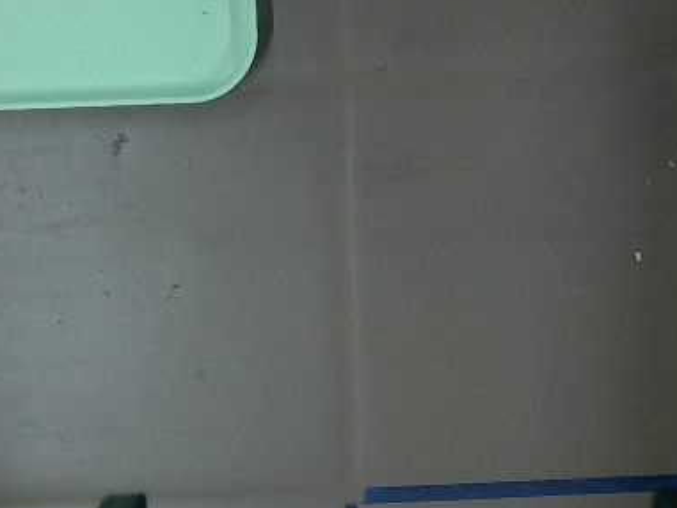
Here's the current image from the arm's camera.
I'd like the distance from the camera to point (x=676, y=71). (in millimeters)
Point (x=676, y=71) sits about 434 millimeters away.
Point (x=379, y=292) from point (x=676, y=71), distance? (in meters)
~0.198 meters
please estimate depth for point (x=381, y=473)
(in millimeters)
Roughly 488 millimeters.
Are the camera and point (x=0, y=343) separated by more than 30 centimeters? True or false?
true
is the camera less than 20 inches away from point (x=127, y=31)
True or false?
true
